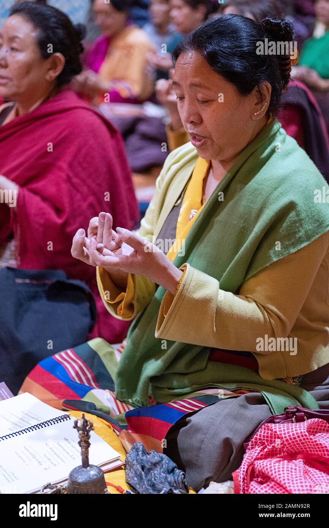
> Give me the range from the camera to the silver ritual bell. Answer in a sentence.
The depth is 189 cm.
